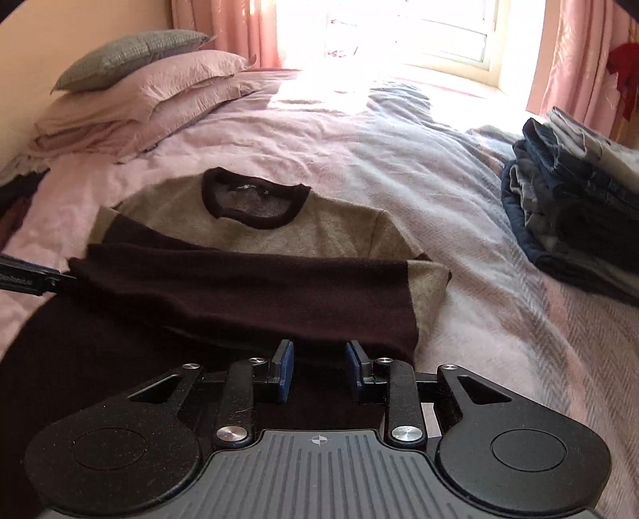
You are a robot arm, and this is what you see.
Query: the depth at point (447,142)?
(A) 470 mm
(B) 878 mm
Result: A
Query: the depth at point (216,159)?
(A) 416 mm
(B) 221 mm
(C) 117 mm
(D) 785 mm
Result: A
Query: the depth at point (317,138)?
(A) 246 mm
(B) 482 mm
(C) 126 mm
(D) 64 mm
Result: B
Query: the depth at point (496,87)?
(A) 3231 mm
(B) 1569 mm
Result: B
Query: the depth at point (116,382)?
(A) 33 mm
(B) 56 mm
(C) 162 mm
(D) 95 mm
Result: C
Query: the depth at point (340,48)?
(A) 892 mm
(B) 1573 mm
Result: B
